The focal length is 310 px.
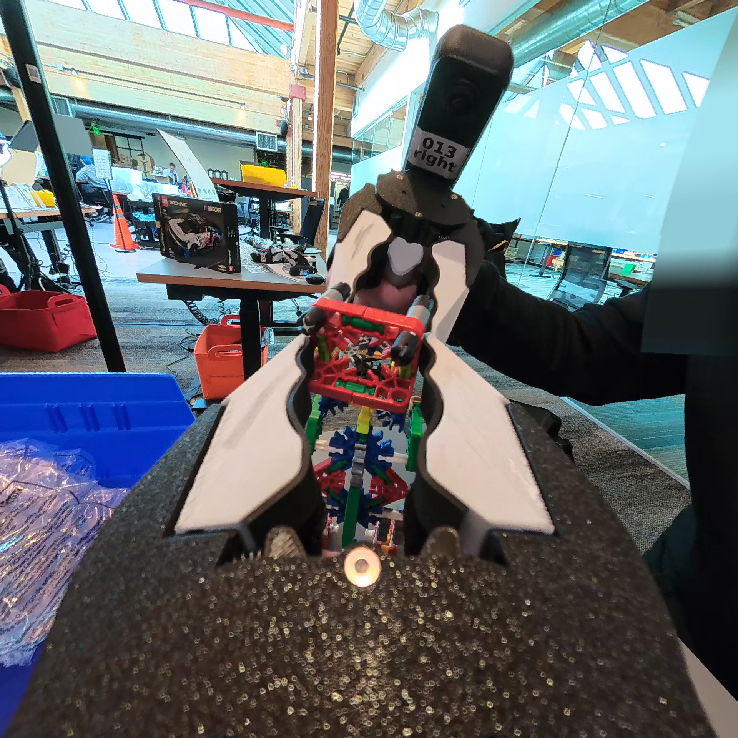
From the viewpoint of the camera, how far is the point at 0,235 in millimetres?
2005

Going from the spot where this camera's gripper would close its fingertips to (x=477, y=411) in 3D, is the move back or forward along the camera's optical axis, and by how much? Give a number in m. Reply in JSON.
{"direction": "back", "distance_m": 0.063}

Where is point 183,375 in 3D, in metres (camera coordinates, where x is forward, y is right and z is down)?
(1.784, -1.069, 0.037)

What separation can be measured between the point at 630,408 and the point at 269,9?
694.0 cm

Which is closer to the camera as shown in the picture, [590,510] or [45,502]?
[590,510]

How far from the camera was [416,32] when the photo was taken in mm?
3360

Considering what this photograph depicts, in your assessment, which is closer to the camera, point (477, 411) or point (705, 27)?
point (477, 411)

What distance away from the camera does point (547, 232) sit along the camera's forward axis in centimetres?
215.1

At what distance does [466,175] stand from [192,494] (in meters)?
3.754

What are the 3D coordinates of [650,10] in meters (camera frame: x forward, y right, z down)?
(3.209, 2.922, -3.719)

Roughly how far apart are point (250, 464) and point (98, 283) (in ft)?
4.135

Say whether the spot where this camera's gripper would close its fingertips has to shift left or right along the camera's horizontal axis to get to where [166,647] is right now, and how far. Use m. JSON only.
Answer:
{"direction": "left", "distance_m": 0.028}

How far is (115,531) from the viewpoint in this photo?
0.198 ft

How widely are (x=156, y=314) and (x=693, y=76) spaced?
3480 millimetres

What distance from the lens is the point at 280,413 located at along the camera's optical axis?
88mm

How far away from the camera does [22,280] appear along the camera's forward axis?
214.5 centimetres

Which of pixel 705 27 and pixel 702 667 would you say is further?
pixel 705 27

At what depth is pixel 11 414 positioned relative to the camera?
24.6cm

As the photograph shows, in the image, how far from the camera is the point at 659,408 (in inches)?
80.38

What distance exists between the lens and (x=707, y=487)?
0.280 m

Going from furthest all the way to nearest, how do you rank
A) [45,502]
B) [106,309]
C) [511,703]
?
[106,309]
[45,502]
[511,703]

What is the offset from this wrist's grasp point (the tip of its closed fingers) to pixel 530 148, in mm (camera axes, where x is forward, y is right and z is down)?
(2097, 1174, -1585)

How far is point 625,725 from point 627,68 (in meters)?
2.615

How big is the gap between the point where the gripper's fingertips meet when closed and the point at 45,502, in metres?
0.245

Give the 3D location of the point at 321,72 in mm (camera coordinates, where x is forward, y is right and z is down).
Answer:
(2903, -449, -2784)

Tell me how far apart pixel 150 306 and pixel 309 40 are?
4840 millimetres

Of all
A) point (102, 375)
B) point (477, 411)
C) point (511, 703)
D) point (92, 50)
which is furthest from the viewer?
point (92, 50)
